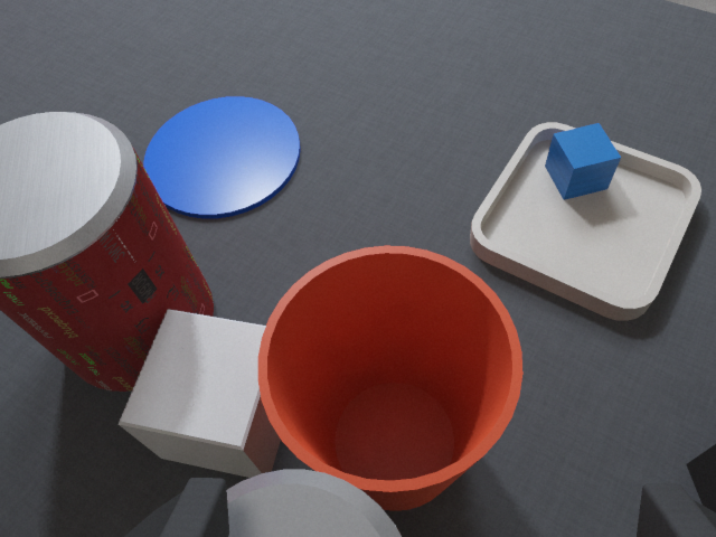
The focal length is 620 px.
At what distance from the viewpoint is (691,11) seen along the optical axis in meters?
0.401

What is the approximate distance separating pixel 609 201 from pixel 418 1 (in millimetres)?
204

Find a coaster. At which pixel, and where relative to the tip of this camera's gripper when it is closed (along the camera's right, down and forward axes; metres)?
(223, 157), offset (-0.092, -0.111, 0.237)

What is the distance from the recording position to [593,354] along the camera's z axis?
0.923 feet

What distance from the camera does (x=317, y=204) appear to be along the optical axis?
0.339 meters

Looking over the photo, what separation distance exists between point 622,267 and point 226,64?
27.5cm

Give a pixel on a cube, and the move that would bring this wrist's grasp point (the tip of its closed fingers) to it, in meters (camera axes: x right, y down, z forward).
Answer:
(582,161), offset (0.097, -0.100, 0.185)

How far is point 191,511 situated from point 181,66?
14.09 inches

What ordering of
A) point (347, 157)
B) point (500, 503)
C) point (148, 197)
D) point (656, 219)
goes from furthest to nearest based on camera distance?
point (347, 157) > point (656, 219) > point (500, 503) > point (148, 197)

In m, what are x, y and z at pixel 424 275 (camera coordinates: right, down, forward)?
(0.023, 0.003, 0.214)

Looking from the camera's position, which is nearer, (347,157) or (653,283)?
(653,283)

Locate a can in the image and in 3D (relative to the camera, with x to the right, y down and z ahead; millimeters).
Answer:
[88, 246], at (-88, -7, 202)

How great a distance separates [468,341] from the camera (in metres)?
0.222

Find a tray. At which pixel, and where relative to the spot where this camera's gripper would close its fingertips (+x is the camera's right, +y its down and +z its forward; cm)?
[589,232], offset (10.3, -6.5, 19.3)

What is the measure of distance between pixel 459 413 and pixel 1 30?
0.422 m

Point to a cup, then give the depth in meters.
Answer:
(391, 371), 0.269 meters

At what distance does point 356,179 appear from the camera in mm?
346

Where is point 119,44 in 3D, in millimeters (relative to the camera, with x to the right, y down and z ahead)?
(-165, -155, 426)

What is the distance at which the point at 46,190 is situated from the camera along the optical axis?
210 mm

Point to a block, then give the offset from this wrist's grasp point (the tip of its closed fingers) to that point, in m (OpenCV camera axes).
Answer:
[204,396], offset (-0.072, 0.001, 0.111)

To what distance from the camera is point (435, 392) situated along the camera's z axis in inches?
10.50

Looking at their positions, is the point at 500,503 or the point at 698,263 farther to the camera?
the point at 698,263

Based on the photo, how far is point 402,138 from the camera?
360 millimetres
